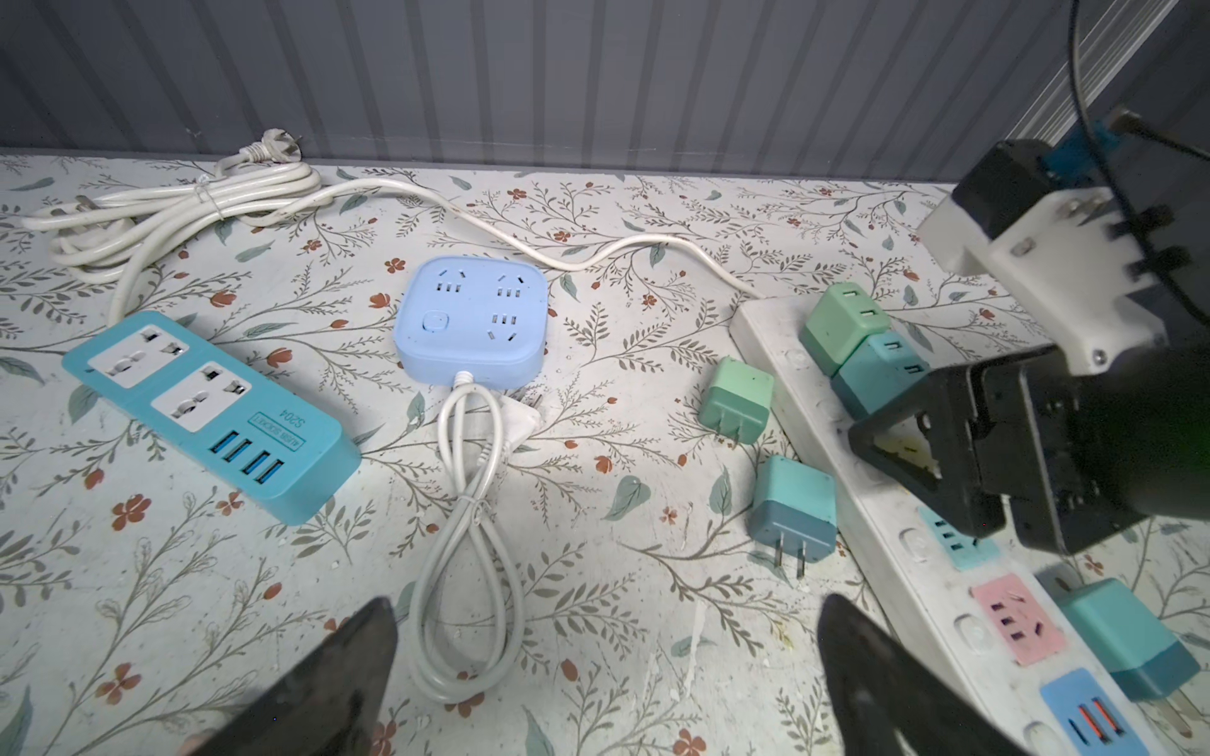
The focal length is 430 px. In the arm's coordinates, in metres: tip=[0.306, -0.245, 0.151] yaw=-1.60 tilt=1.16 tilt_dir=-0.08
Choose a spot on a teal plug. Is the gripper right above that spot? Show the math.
Teal plug: at (884, 366)
Going straight down, the gripper lands at: (564, 694)
Offset right in the image: about 0.174 m
Offset up in the image: about 0.142 m
Image right, in the arm's axes = (cos(yaw), sin(yaw)) = (cos(-1.60), sin(-1.60)) = (-0.029, -1.000)
Image up, in the arm's axes = (-sin(yaw), cos(yaw)) = (1.000, -0.029)
Move = offset right * image right + offset up * image up = 0.174 * (-0.029, -1.000) + 0.142 * (1.000, -0.029) = (0.137, -0.178) m
Target = tip + move = (0.306, -0.245) + (0.137, -0.178) = (0.443, -0.423) m
Distance to move = sqrt(0.137^2 + (-0.178)^2) = 0.225 m
Lined up (within 0.02 m)? 0.225 >= 0.02, so no
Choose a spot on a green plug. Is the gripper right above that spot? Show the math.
Green plug: at (733, 413)
Going straight down, the gripper lands at: (564, 694)
Offset right in the image: about 0.101 m
Offset up in the image: about 0.139 m
Image right, in the arm's axes = (cos(yaw), sin(yaw)) = (cos(-1.60), sin(-1.60)) = (-0.029, -1.000)
Image up, in the arm's axes = (-sin(yaw), cos(yaw)) = (1.000, -0.029)
Move = offset right * image right + offset up * image up = 0.101 * (-0.029, -1.000) + 0.139 * (1.000, -0.029) = (0.136, -0.105) m
Target = tip + move = (0.306, -0.245) + (0.136, -0.105) = (0.442, -0.350) m
Distance to move = sqrt(0.136^2 + (-0.105)^2) = 0.172 m
Lined up (within 0.02 m)? 0.172 >= 0.02, so no
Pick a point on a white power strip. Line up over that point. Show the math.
White power strip: at (934, 612)
Going straight down, the gripper lands at: (564, 694)
Offset right in the image: about 0.182 m
Offset up in the image: about 0.029 m
Image right, in the arm's axes = (cos(yaw), sin(yaw)) = (cos(-1.60), sin(-1.60)) = (-0.029, -1.000)
Image up, in the arm's axes = (-sin(yaw), cos(yaw)) = (1.000, -0.029)
Move = offset right * image right + offset up * image up = 0.182 * (-0.029, -1.000) + 0.029 * (1.000, -0.029) = (0.024, -0.183) m
Target = tip + move = (0.306, -0.245) + (0.024, -0.183) = (0.330, -0.428) m
Distance to move = sqrt(0.024^2 + (-0.183)^2) = 0.185 m
Lined up to begin with (within 0.02 m)? 0.185 >= 0.02, so no
